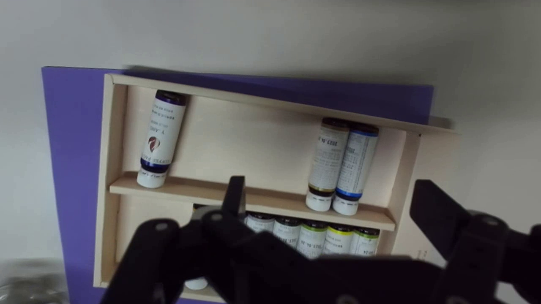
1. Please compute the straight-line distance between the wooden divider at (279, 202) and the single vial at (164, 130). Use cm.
11.2
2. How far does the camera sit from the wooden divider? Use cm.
26.9
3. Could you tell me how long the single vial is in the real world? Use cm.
8.0
